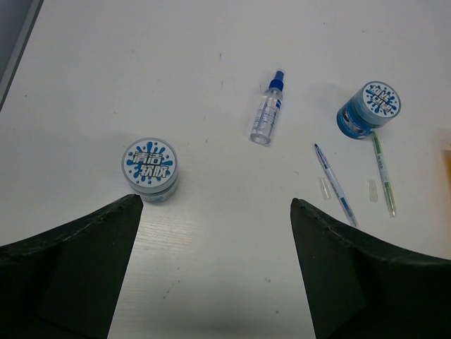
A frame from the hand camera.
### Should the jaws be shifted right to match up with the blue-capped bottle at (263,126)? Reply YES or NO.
YES

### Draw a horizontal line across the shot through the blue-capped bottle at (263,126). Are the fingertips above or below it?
In the shot, the fingertips are below the blue-capped bottle at (263,126).

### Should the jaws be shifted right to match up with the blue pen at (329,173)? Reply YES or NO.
YES

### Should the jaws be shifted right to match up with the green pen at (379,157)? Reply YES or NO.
YES

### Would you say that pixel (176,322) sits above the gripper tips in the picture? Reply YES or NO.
NO.

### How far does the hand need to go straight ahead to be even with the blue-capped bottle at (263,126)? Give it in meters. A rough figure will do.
0.23 m along the approach axis.

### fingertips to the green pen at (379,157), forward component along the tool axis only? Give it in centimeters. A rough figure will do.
22 cm along the approach axis.

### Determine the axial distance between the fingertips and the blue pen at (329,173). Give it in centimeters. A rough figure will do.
19 cm from the fingertips.

